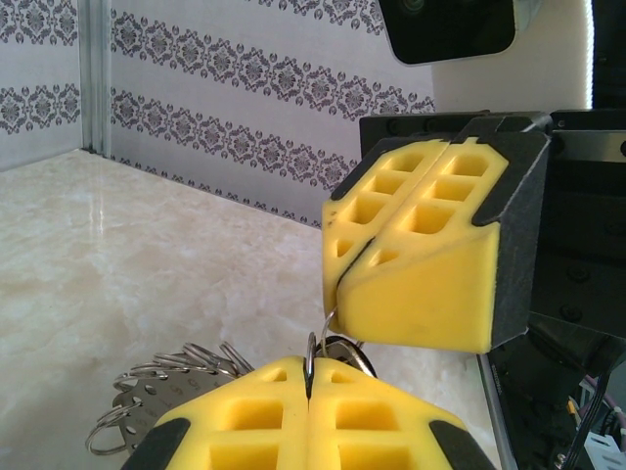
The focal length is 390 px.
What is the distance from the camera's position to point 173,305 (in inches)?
16.09

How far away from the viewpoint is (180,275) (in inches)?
17.92

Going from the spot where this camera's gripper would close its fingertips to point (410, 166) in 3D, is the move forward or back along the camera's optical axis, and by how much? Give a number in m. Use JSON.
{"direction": "forward", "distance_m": 0.026}

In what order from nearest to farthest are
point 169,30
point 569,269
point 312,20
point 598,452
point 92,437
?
point 569,269, point 92,437, point 598,452, point 312,20, point 169,30

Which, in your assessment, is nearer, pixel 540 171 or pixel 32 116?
pixel 540 171

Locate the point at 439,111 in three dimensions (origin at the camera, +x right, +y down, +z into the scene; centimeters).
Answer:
(5.1, -4.9, 14.7)

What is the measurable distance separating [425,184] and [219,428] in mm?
77

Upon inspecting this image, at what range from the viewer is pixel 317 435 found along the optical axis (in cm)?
6.1

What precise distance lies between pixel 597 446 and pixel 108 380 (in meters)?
0.464

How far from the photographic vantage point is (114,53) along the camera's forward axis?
2.293 ft

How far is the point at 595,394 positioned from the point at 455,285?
0.420 meters

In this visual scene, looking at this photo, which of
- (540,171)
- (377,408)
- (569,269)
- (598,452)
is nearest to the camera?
(377,408)

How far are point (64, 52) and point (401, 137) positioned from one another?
74.1cm

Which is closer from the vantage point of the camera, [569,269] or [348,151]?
[569,269]

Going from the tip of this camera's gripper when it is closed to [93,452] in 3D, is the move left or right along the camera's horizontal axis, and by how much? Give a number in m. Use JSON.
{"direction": "left", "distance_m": 0.148}

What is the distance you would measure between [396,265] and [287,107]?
0.629m

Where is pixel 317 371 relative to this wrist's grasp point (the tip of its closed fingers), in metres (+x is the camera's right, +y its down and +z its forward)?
(0.002, -0.006, -0.011)

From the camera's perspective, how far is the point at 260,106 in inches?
26.68

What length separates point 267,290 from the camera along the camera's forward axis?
47.0 centimetres

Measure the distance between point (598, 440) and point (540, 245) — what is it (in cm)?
39.1

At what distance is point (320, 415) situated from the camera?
6.6 centimetres

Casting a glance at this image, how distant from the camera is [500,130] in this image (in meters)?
0.114

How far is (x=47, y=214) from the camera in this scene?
1.631 ft

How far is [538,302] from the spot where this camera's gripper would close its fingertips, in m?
0.089

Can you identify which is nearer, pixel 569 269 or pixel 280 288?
pixel 569 269

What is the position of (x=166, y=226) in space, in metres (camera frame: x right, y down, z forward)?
(-0.198, -0.016, 0.544)

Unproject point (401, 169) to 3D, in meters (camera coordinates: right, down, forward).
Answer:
(0.030, -0.022, 0.122)
